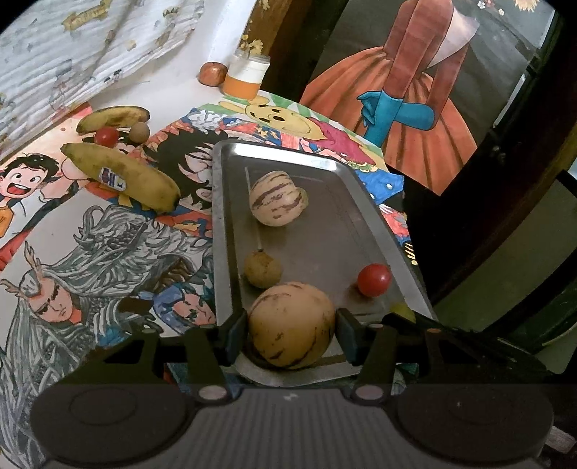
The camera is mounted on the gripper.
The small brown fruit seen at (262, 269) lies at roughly 19.2 cm from the camera.
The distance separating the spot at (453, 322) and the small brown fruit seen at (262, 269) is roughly 92.4 cm.
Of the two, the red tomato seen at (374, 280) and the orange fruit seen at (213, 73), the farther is the orange fruit.
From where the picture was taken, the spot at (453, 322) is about 83.0 cm away.
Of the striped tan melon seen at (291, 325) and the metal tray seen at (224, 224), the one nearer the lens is the striped tan melon.
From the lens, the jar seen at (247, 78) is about 46.1 cm away.
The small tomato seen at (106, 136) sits 23.2 cm from the camera.
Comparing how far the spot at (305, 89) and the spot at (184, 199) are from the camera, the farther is the spot at (305, 89).
